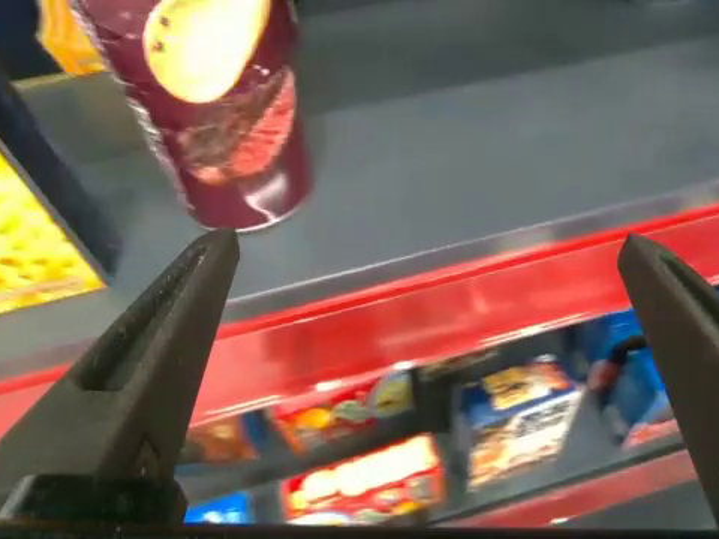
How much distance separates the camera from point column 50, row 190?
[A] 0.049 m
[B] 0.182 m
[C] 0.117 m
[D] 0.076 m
B
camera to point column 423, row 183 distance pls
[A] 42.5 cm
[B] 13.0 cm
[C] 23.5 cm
C
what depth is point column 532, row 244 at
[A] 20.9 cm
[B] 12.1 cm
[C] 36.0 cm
A
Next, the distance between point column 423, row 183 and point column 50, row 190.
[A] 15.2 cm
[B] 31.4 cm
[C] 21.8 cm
A
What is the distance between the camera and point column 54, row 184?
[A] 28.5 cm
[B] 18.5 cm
B
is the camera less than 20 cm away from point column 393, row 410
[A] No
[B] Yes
A
